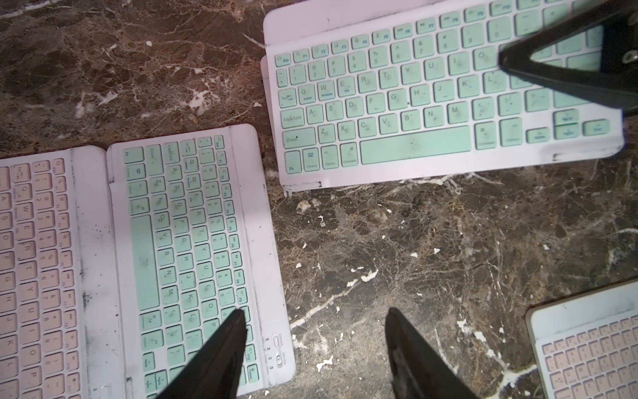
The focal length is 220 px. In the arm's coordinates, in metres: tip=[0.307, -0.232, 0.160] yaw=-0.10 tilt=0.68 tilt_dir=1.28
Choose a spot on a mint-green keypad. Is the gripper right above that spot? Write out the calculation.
Mint-green keypad: at (483, 129)
Where the gripper would land: (293, 273)
Error right in the picture ≈ 0.136 m
Error up in the picture ≈ 0.108 m
Picture right, in the arm's axes = (cos(yaw), sin(yaw)) = (cos(-0.10), sin(-0.10)) = (0.995, -0.100)
Picture up, in the arm's axes = (-sin(yaw), cos(yaw)) = (0.100, 0.995)
Move = error right × picture right + error up × picture up = 0.136 × (0.995, -0.100) + 0.108 × (0.100, 0.995) = (0.146, 0.094) m
Target = tip + move = (0.307, -0.232) + (0.146, 0.094) = (0.453, -0.138) m
Distance to move = √(0.146² + 0.094²) = 0.174 m
Lined up (within 0.02 m)? 0.174 ≥ 0.02, so no
